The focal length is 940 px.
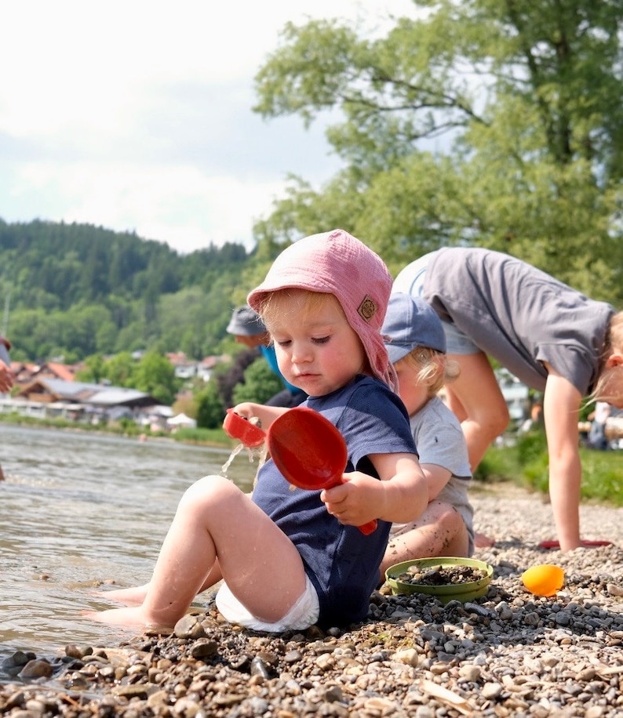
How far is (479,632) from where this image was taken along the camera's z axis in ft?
8.25

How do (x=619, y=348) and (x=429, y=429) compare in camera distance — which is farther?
(x=619, y=348)

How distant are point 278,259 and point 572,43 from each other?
1811 centimetres

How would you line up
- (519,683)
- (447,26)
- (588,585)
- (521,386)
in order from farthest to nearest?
(521,386), (447,26), (588,585), (519,683)

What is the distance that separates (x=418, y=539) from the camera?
11.3 feet

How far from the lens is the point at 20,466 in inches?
409

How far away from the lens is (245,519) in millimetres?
2404

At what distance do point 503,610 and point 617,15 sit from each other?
1828 centimetres

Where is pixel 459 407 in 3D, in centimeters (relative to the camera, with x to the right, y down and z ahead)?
(83, 27, 529)

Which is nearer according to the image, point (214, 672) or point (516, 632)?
point (214, 672)

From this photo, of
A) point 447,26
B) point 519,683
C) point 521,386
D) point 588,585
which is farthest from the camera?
point 521,386

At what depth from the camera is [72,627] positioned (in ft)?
8.63

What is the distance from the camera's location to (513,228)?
16.9m

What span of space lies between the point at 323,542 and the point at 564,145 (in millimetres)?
17552

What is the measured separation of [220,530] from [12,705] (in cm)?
71

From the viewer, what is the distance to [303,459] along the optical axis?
85.2 inches

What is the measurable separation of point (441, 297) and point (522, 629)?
89.5 inches

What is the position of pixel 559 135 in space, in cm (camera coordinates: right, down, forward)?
(491, -442, 1864)

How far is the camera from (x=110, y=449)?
21531 millimetres

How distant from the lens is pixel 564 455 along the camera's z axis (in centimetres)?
425

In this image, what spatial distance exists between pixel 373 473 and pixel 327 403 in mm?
268

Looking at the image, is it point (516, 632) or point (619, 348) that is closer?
point (516, 632)

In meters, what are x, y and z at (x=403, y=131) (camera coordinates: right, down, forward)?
(2.08, -5.13, 21.19)
